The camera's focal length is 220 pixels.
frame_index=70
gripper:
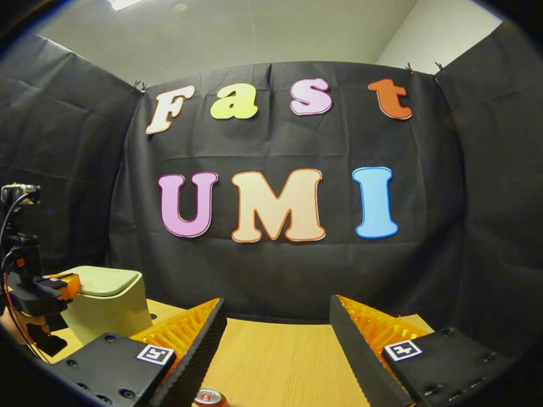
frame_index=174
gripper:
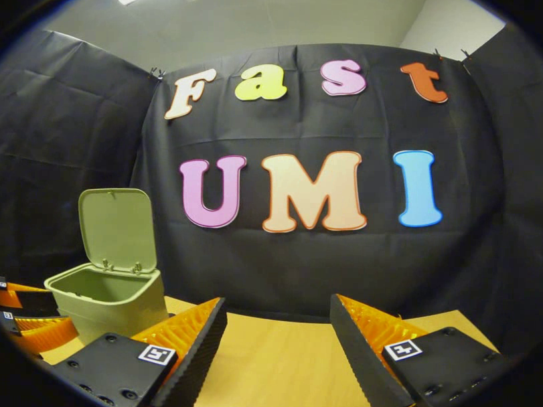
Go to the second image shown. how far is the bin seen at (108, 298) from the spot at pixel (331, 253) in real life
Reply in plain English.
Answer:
Around 662 mm, point to point.
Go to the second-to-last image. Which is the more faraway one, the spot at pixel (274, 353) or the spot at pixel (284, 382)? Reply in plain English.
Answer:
The spot at pixel (274, 353) is farther.
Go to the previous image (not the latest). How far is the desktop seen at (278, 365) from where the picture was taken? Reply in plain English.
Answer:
It's about 436 mm away.
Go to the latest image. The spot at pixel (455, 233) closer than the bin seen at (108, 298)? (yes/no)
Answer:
No.
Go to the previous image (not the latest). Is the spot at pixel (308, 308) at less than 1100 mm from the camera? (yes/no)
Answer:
Yes.
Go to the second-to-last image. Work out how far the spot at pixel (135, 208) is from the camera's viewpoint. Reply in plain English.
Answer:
939 mm or so.
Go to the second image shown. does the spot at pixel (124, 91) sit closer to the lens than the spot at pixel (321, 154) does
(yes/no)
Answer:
No.
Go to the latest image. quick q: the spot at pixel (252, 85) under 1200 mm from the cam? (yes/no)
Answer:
Yes.
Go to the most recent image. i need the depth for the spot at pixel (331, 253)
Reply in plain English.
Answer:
Close to 692 mm.
